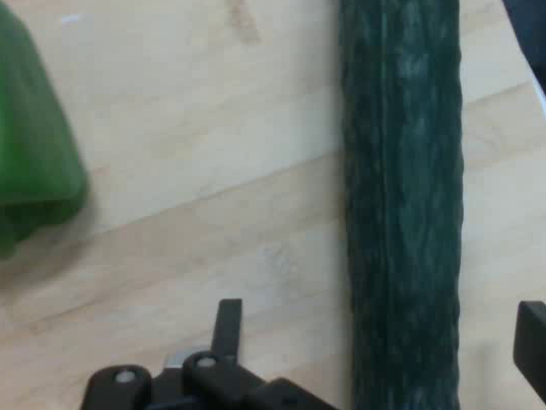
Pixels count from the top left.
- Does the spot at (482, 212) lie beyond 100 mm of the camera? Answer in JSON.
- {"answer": true}
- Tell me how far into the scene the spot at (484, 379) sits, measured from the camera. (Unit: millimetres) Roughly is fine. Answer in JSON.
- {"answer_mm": 231}
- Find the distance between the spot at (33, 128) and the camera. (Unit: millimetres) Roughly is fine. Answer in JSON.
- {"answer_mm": 195}
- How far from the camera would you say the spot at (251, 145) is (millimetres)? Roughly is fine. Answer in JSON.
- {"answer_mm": 238}
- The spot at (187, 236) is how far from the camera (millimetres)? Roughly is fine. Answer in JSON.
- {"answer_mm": 238}
